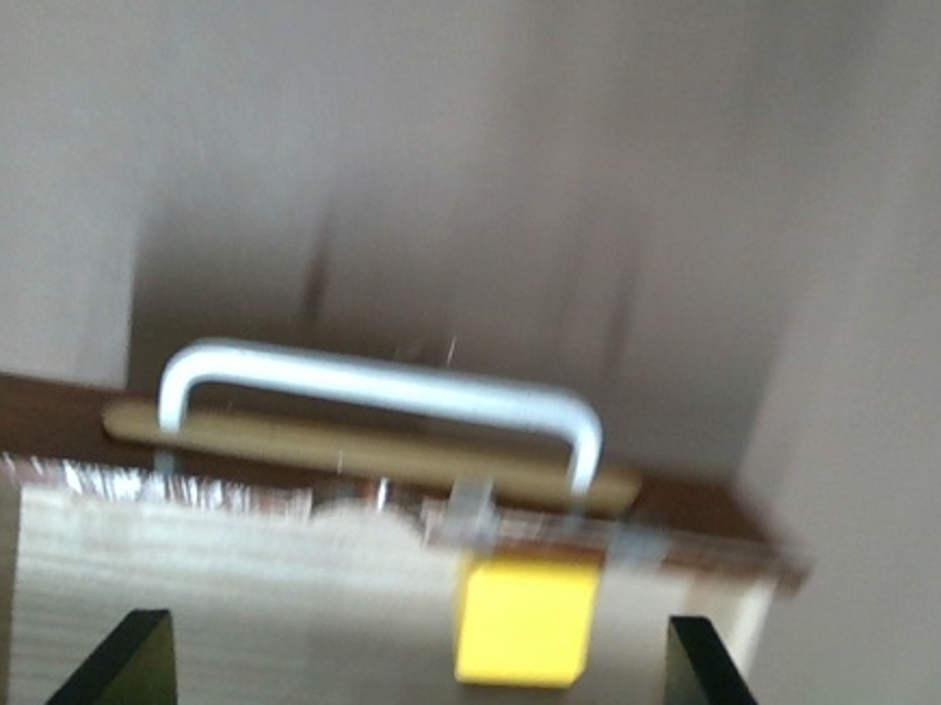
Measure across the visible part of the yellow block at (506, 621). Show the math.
True size ≈ 5.7 cm
Edge pixels: (456, 618), (588, 626)
Apparent size = √((588 − 456)² + (626 − 618)²) = 132 px
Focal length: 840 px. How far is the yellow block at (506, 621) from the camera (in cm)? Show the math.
Depth = focal length × true size ÷ apparent size = 840 × 5.7 ÷ 132 = 36.3 cm
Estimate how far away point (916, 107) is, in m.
0.450
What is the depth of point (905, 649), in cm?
55.8
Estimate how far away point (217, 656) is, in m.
0.377
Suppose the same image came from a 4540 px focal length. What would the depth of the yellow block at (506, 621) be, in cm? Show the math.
Depth = focal length × true size ÷ apparent size = 4540 × 5.7 ÷ 132 = 196.0 cm
